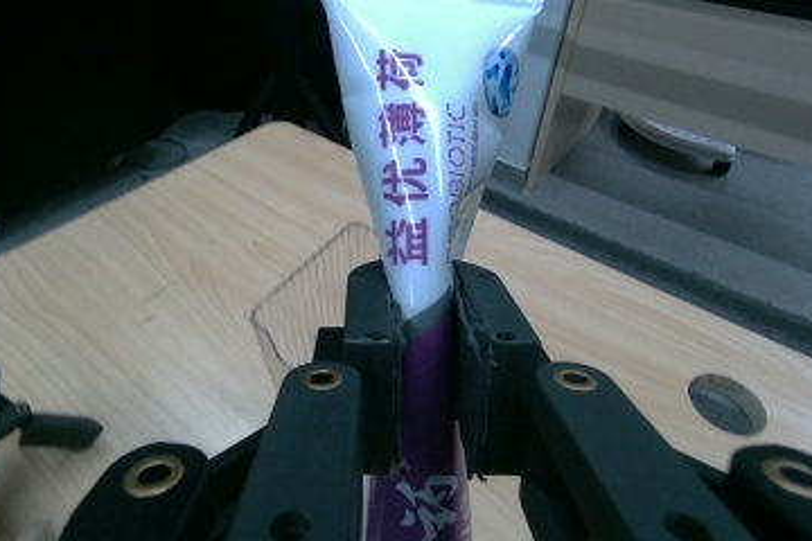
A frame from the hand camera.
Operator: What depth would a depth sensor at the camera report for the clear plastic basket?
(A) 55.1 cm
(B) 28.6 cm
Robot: B
